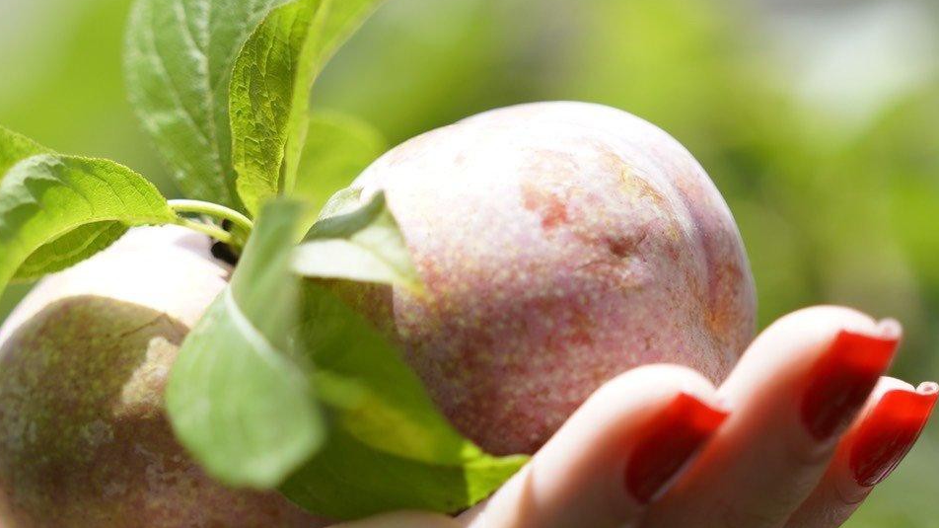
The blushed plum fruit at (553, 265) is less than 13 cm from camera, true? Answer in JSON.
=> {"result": false}
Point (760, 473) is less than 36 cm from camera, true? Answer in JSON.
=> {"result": true}
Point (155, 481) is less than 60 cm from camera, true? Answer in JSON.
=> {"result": true}
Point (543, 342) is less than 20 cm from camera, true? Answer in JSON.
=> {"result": false}
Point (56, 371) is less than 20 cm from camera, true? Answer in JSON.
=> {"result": false}
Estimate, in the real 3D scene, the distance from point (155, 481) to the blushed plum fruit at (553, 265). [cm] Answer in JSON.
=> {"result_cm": 5.5}
